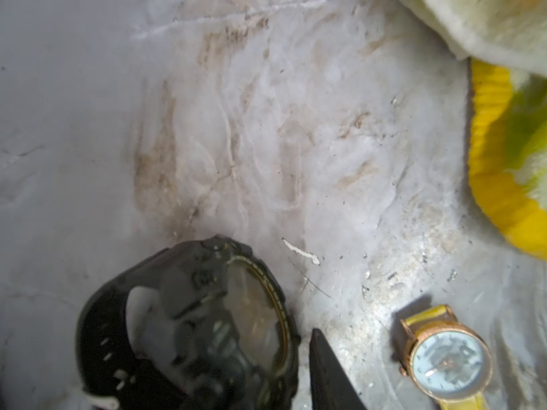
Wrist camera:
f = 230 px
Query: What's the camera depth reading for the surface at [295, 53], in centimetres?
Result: 10.2
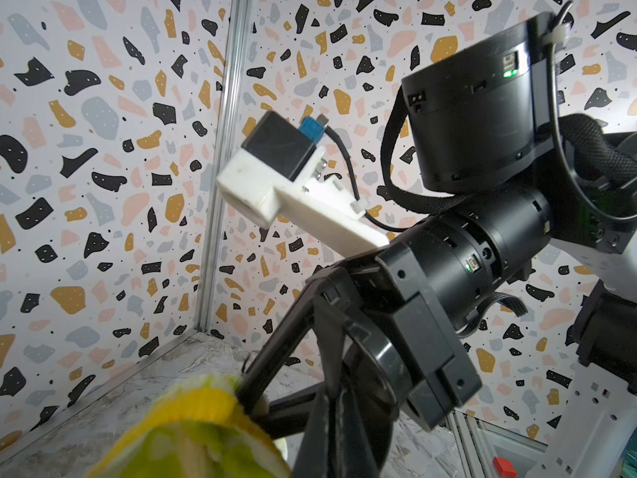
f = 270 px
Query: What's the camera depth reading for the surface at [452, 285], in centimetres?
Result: 12.4
